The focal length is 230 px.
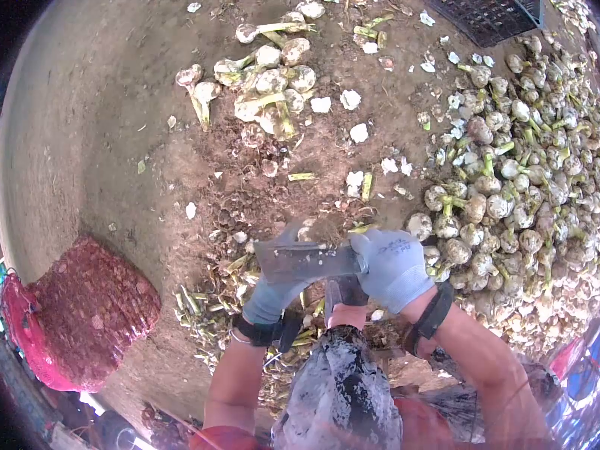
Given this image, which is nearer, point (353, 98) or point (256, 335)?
point (256, 335)

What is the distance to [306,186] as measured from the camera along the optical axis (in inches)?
18.32

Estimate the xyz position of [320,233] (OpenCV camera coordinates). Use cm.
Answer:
(2.5, 1.0, 28.0)

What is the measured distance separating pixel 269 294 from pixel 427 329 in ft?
0.673

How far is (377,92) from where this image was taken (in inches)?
15.32

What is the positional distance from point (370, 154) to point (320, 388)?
414mm

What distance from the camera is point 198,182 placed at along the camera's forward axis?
466 mm

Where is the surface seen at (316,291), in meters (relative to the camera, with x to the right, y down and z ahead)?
(0.039, 0.159, 0.539)

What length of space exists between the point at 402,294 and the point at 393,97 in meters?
0.379

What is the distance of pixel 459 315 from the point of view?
228 millimetres

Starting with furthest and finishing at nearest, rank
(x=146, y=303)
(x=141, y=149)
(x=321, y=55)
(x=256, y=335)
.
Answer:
(x=146, y=303), (x=141, y=149), (x=321, y=55), (x=256, y=335)

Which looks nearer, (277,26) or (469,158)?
(277,26)

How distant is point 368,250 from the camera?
0.865ft

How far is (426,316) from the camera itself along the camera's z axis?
0.231 metres

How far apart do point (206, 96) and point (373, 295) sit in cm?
44.8

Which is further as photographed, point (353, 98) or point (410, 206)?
point (410, 206)

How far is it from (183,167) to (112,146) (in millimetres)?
247

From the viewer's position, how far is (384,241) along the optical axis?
26.9 cm

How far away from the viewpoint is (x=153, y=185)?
0.464m

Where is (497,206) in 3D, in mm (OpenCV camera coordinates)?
(383, -40, 330)

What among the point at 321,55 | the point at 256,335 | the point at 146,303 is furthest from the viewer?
the point at 146,303

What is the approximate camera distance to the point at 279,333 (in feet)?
1.084

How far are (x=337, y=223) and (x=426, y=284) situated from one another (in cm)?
25.3
